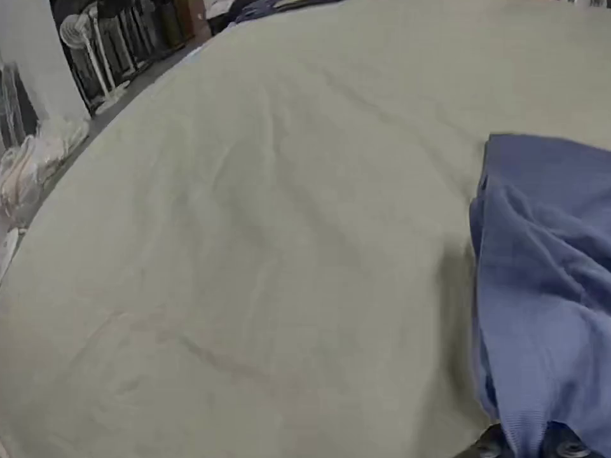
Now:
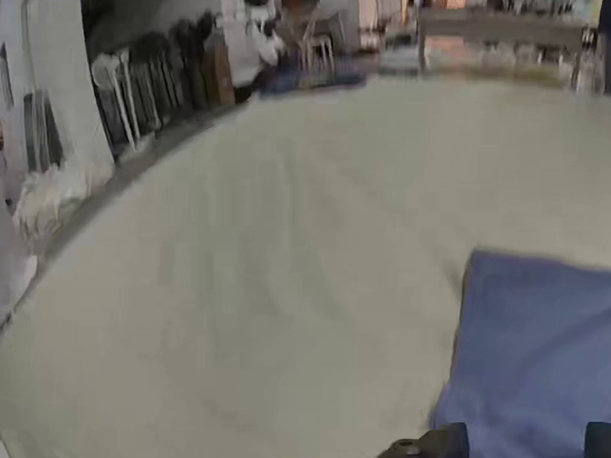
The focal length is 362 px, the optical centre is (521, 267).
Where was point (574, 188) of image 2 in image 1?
[583, 84]
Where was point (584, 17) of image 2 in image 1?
out of view
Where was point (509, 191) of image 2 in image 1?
[517, 85]
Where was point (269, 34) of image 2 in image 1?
out of view
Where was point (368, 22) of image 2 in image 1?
out of view
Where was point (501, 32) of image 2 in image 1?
out of view
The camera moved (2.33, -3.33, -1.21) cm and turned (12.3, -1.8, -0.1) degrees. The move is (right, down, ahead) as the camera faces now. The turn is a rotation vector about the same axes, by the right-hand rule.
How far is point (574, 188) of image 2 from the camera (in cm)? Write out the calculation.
Same point in image 1: (583, 84)
Lens distortion: too large to triangulate
Estimated depth ≈ 47.2 cm
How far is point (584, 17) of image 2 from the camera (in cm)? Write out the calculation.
Same point in image 1: out of view, so can't triangulate
Estimated depth ≈ 131.0 cm
